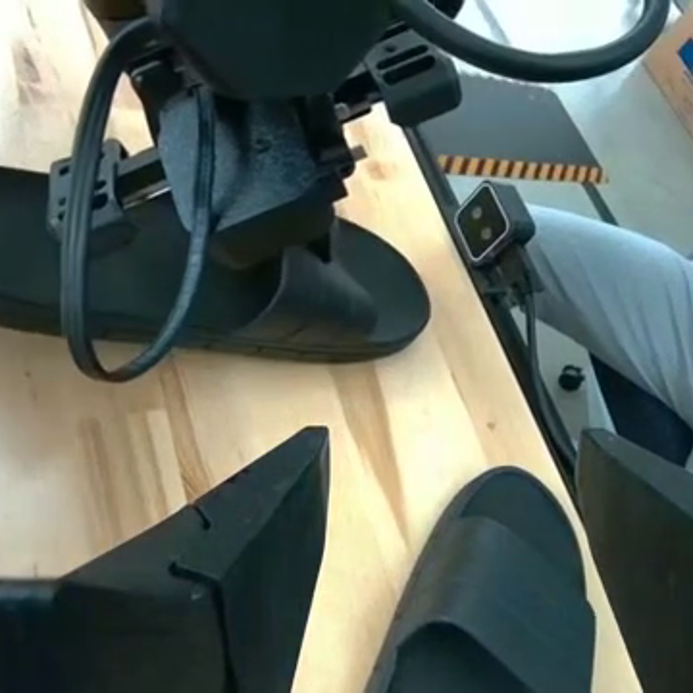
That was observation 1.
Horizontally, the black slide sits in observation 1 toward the right.
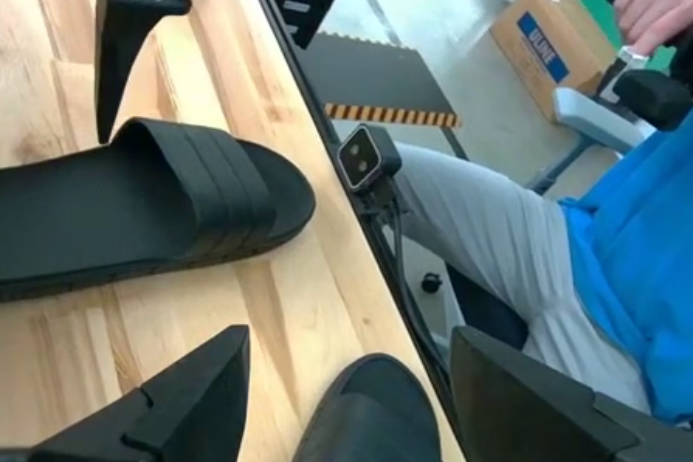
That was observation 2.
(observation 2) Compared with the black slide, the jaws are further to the right in the image.
